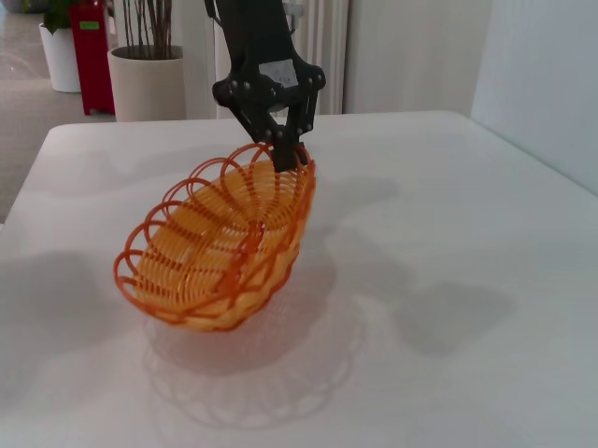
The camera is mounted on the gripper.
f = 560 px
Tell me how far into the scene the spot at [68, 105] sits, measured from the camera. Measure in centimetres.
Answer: 334.3 cm
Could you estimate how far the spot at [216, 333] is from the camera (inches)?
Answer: 15.1 in
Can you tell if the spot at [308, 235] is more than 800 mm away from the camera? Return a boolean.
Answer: false
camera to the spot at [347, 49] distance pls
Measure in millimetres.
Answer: 1591 mm
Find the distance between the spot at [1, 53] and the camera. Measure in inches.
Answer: 166.9 in
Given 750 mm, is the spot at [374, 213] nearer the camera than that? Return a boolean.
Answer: true
